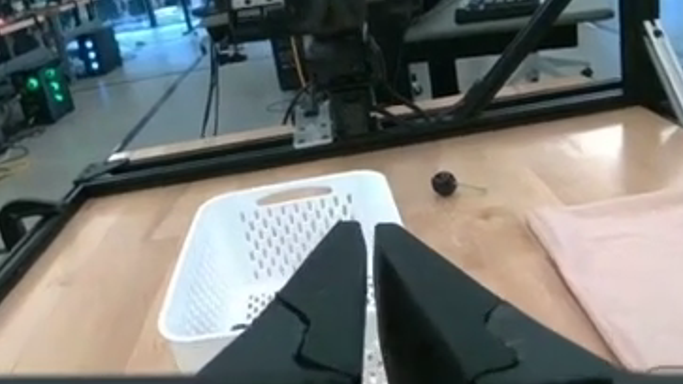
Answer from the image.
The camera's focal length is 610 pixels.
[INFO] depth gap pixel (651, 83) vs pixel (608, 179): 14.3 cm
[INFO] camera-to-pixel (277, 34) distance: 57.5 cm
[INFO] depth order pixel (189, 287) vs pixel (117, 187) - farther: pixel (117, 187)
